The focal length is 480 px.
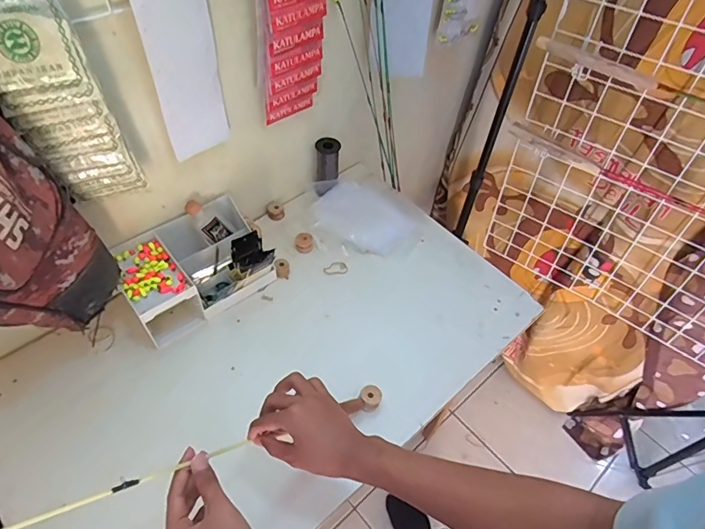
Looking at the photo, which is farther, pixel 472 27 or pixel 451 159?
pixel 451 159

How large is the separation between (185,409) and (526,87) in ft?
3.053

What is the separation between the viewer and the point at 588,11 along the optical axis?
785 mm

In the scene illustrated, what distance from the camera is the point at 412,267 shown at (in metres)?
0.881

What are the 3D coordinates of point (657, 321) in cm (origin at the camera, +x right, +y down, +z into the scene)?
(68.0, 12.8, 106.3)

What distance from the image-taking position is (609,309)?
1.129 metres

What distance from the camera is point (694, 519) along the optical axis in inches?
10.90

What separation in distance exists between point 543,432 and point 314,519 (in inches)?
39.95

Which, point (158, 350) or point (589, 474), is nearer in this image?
point (158, 350)

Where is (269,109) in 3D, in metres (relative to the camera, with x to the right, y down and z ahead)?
(-0.133, -0.250, 0.767)

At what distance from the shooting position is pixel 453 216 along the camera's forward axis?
53.55 inches

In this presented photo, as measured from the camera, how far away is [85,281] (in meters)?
0.632

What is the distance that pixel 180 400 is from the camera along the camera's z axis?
711mm

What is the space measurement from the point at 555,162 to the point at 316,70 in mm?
557

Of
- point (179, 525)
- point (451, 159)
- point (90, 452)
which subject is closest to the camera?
point (179, 525)

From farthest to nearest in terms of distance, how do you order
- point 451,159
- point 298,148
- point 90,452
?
point 451,159 → point 298,148 → point 90,452

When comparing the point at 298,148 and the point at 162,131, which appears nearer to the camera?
the point at 162,131

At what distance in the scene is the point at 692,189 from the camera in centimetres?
86.0

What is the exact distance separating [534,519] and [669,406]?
3.307 ft

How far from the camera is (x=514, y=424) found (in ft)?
4.627

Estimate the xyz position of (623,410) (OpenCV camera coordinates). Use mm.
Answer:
(734, 396, 1290)

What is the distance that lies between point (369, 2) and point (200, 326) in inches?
22.82

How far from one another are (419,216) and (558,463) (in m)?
0.906
